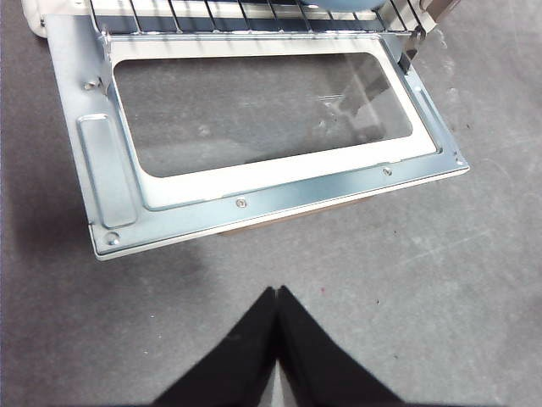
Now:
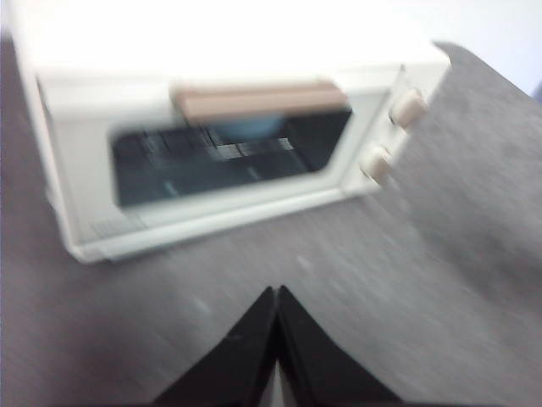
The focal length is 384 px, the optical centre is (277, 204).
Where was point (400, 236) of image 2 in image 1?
[441, 99]
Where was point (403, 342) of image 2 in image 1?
[429, 210]
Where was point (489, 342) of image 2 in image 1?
[517, 223]
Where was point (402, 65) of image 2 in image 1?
out of view
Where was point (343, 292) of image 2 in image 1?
hidden
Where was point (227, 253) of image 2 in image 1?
[240, 82]
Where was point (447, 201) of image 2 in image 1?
[497, 69]
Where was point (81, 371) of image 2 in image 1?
[57, 188]
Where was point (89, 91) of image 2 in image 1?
out of view
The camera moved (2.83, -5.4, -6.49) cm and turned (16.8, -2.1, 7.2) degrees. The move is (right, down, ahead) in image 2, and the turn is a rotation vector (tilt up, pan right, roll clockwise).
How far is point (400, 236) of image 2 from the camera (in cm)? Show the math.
Match in image 1: (441, 99)
Lens distortion: small
With the camera's turn undone = (441, 99) rotated by (-16.8, 2.1, -7.2) degrees = (443, 193)
Shift in x = 443 - 400 = 43 px
Pixels from centre = 443 - 277 = 166 px
Depth = (focal length * move right - pixels from centre * move ahead) / shift = (384 * 2.83 - 166 * (-6.49)) / 43 = (1086.72 - (-1077.34)) / 43 = 2164.06 / 43 = 50.3 cm
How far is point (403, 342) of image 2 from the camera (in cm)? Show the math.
Match in image 1: (429, 210)
Lens distortion: small
With the camera's turn undone = (429, 210) rotated by (-16.8, 2.1, -7.2) degrees = (459, 305)
Shift in x = 459 - 403 = 56 px
Pixels from centre = 459 - 277 = 182 px
Depth = (focal length * move right - pixels from centre * move ahead) / shift = (384 * 2.83 - 182 * (-6.49)) / 56 = (1086.72 - (-1181.18)) / 56 = 2267.9 / 56 = 40.5 cm
